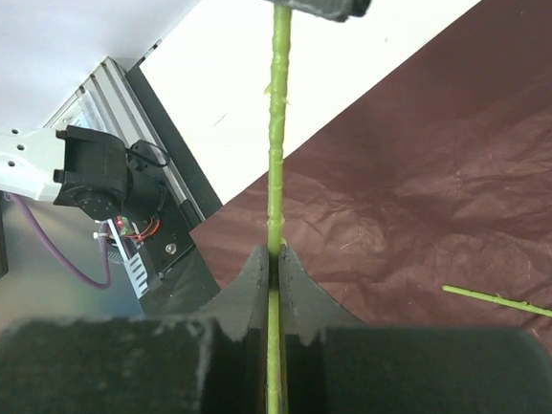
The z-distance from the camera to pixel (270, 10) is 530 millimetres.
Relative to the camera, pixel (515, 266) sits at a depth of 324 millimetres.
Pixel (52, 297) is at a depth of 567 millimetres.
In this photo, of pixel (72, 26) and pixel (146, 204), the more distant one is pixel (72, 26).
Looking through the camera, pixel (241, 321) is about 80 millimetres away.
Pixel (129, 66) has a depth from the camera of 691 millimetres.
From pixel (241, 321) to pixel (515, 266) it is 324 millimetres.
